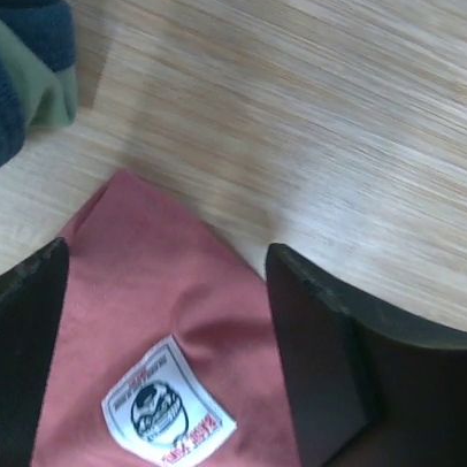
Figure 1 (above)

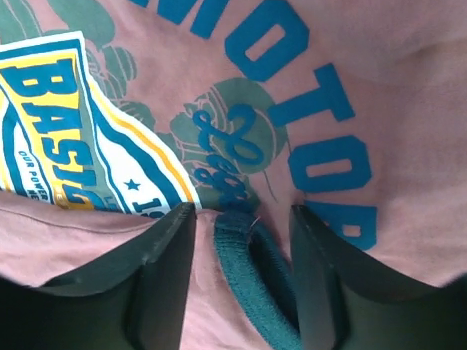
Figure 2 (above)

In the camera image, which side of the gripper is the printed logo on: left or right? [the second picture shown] left
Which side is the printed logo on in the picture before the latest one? left
